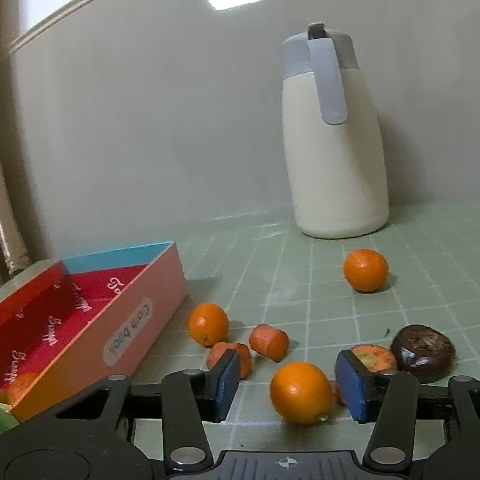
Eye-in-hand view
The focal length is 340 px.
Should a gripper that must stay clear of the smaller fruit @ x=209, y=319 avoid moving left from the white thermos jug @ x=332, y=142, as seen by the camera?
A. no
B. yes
B.
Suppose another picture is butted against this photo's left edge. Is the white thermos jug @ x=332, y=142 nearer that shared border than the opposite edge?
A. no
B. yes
A.
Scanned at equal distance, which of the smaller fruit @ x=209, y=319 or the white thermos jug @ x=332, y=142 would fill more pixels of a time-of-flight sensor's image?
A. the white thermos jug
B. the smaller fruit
A.
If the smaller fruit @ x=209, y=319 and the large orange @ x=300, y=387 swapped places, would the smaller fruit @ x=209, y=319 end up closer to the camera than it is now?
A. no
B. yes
B.
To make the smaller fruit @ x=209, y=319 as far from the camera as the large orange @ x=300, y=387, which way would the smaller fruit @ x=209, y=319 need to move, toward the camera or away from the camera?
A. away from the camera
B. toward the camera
B.
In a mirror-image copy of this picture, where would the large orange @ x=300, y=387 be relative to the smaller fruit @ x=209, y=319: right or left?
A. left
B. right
A.
